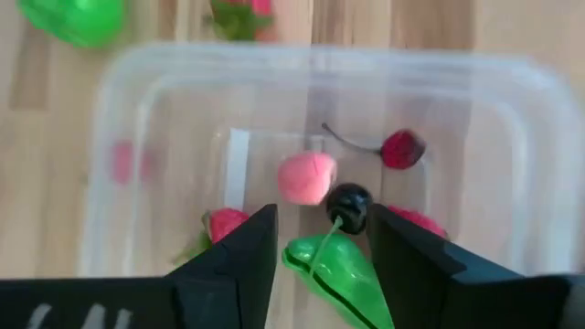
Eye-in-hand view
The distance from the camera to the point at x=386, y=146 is 16.1 centimeters.
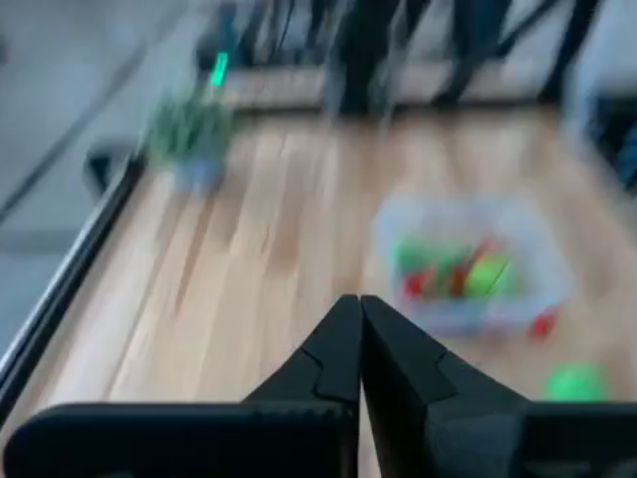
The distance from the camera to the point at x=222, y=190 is 67.4 centimeters.
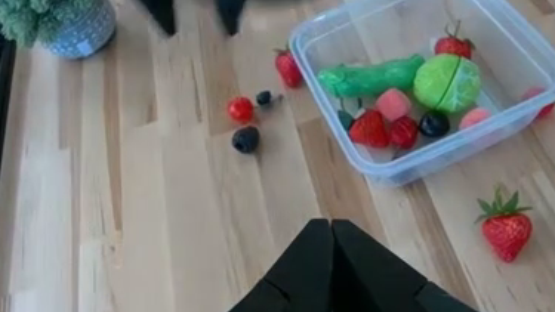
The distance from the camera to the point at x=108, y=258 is 42.9 centimeters.
